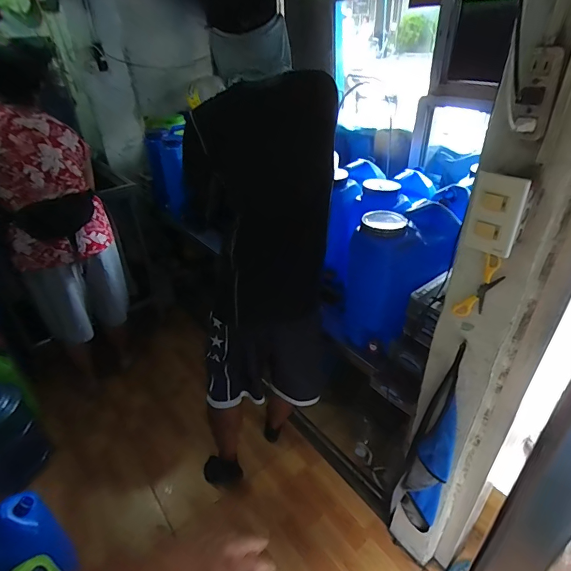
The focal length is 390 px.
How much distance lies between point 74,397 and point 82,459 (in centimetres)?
28.5

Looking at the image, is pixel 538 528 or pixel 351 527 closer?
pixel 538 528

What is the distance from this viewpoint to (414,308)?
37.94 inches

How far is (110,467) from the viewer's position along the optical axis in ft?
5.209

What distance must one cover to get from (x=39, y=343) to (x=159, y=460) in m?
0.730

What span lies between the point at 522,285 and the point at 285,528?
3.768ft

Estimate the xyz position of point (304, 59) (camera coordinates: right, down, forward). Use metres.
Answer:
(0.095, -1.118, 1.912)

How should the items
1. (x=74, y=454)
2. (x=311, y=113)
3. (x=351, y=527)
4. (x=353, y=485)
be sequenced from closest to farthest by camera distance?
1. (x=311, y=113)
2. (x=351, y=527)
3. (x=353, y=485)
4. (x=74, y=454)

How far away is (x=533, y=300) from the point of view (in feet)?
2.219

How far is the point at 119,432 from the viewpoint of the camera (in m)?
1.681

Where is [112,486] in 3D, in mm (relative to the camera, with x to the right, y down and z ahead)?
(-688, 800, 1535)

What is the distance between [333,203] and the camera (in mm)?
1227

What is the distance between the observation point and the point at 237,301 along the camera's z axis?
114.6 cm

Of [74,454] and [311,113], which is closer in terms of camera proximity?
[311,113]

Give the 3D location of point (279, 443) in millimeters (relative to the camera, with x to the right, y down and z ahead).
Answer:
(-22, 627, 1532)

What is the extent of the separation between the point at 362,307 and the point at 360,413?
2.370 ft

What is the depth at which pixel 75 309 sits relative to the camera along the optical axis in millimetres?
1695

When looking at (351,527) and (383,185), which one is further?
(351,527)

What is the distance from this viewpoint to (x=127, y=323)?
189.4 centimetres

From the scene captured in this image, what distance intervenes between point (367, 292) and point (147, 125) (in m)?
1.694

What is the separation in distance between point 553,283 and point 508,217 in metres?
0.192

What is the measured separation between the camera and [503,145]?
569 millimetres

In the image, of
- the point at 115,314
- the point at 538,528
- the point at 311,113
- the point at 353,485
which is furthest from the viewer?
the point at 115,314
